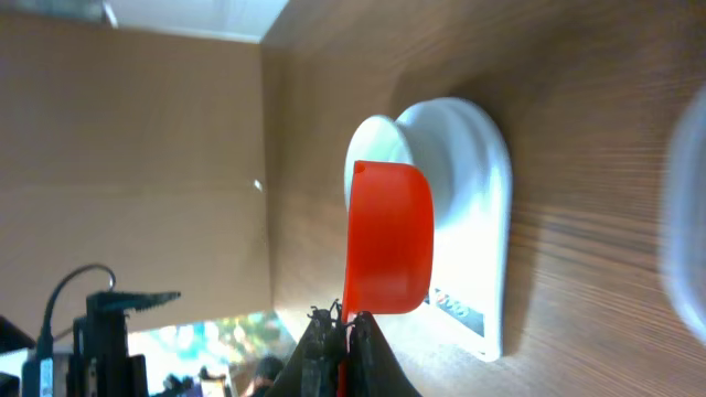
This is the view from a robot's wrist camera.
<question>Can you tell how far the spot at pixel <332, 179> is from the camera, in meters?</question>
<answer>Looks like 0.619m.</answer>
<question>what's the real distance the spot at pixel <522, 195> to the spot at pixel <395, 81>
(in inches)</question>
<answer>Best guess: 8.6in.</answer>
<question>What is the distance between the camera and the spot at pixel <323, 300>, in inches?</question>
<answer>The spot at pixel <323, 300> sits about 27.5in away.</answer>
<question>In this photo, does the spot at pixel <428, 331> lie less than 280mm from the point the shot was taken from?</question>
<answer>no</answer>
